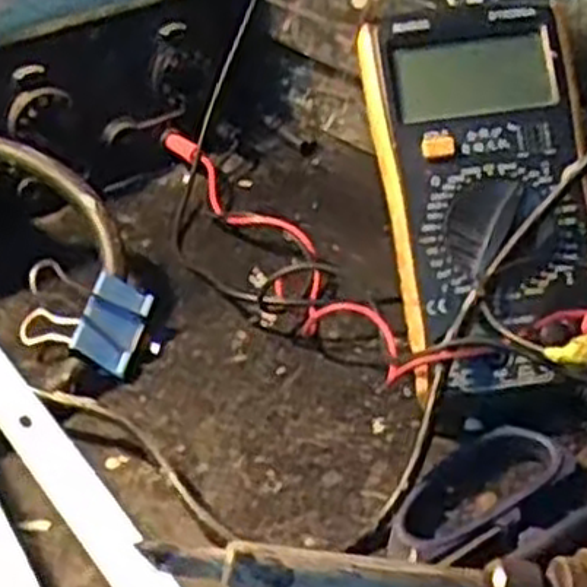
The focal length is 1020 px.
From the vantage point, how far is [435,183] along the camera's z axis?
396mm

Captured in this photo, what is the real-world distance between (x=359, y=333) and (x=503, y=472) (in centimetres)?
10.5

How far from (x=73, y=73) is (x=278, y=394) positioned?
0.778ft

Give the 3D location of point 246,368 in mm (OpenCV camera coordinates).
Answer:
(-20, 32, 443)

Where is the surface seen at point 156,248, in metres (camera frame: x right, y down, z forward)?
(-0.070, -0.024, 0.538)

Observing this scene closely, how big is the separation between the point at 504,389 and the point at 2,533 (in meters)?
0.179

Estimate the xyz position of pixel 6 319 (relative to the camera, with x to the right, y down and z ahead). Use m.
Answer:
(-0.136, 0.012, 0.501)

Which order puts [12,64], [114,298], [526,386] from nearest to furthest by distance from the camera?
[526,386] → [114,298] → [12,64]

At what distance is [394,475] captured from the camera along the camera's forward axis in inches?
14.71

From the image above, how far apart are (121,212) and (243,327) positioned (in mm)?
153

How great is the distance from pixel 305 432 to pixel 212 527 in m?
0.064

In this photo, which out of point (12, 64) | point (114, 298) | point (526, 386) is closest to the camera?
point (526, 386)

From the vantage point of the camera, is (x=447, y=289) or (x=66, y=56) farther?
(x=66, y=56)

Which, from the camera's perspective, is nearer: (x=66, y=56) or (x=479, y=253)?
(x=479, y=253)

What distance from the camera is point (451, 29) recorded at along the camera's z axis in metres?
0.414

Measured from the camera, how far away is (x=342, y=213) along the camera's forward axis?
0.550m

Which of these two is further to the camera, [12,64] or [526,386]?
[12,64]

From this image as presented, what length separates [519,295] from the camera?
38.2 centimetres

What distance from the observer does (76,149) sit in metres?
0.571

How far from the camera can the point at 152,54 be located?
0.580m

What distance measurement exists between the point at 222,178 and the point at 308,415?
0.743 ft

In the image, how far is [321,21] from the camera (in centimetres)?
56.7

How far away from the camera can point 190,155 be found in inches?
23.42
